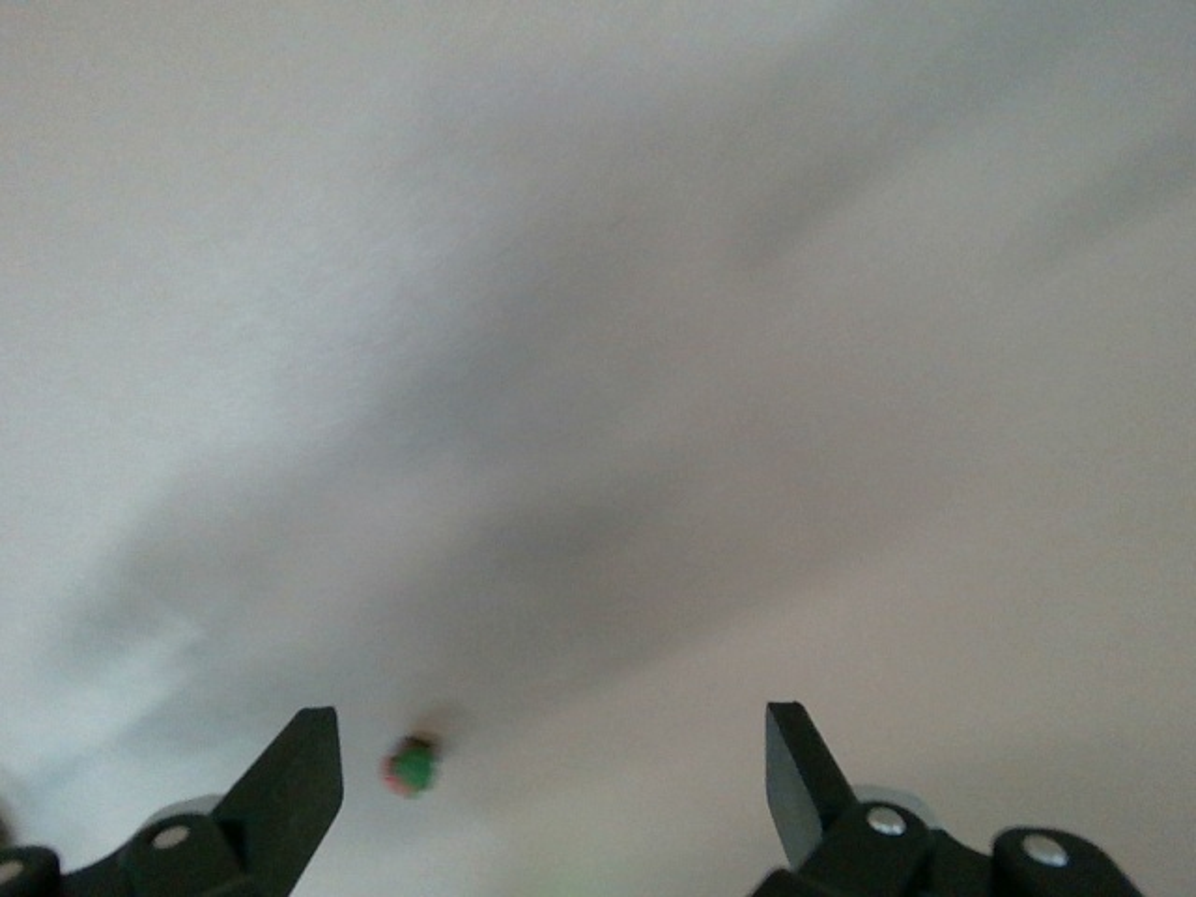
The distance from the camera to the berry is 44 cm.
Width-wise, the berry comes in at 3 cm.
